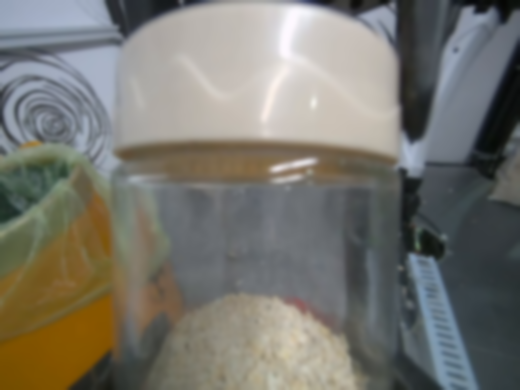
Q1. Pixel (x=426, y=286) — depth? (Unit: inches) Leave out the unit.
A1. 14.1

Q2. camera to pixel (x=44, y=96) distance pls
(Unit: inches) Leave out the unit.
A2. 21.1

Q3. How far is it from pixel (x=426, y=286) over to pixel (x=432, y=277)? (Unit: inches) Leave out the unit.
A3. 0.9

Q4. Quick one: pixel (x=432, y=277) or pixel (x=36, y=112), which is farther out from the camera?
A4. pixel (x=36, y=112)

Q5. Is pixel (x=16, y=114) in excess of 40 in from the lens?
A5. no

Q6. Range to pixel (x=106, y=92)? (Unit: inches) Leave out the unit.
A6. 26.7

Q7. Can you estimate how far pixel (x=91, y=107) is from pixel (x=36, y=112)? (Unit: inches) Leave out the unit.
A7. 5.3

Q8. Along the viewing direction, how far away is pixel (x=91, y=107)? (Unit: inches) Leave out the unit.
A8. 25.2

